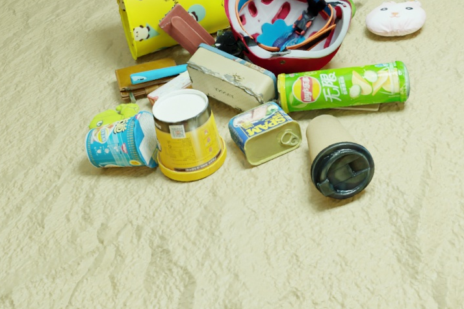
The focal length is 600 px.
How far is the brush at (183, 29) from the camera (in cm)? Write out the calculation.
Opposite edges: (172, 7), (212, 45)
True span parallel to the image plane ≈ 11.6 cm
Apparent span = √((212 - 172)² + (45 - 7)²) = 55 px
Distance from the camera = focal length × true span / apparent span = 600 × 11.6 / 55 = 126.5 cm
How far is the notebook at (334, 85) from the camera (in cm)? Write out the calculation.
Opposite edges: (278, 93), (391, 83)
True span parallel to the image plane ≈ 21.4 cm
Apparent span = √((391 - 278)² + (93 - 83)²) = 113 px
Distance from the camera = focal length × true span / apparent span = 600 × 21.4 / 113 = 113.6 cm
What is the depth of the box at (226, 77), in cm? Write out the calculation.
Opposite edges: (189, 59), (274, 98)
True span parallel to the image plane ≈ 17.2 cm
Apparent span = √((274 - 189)² + (98 - 59)²) = 94 px
Distance from the camera = focal length × true span / apparent span = 600 × 17.2 / 94 = 109.8 cm
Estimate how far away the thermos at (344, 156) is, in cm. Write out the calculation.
Opposite edges: (333, 116), (334, 199)
True span parallel to the image plane ≈ 12.5 cm
Apparent span = √((334 - 333)² + (199 - 116)²) = 83 px
Distance from the camera = focal length × true span / apparent span = 600 × 12.5 / 83 = 90.4 cm
